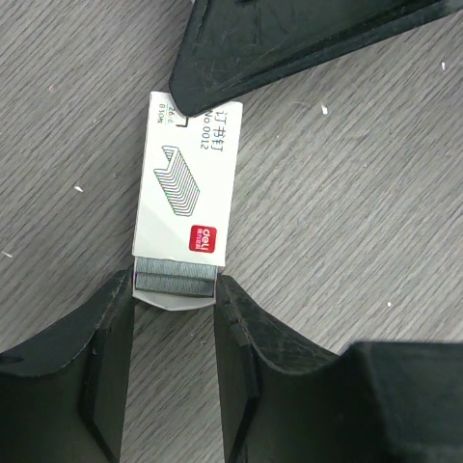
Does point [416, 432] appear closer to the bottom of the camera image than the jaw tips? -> yes
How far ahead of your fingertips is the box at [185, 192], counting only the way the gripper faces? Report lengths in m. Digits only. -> 0.015
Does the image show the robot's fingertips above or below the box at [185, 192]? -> below
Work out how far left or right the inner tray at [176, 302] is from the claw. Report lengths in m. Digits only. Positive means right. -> 0.002
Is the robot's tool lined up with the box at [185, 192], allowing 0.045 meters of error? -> yes
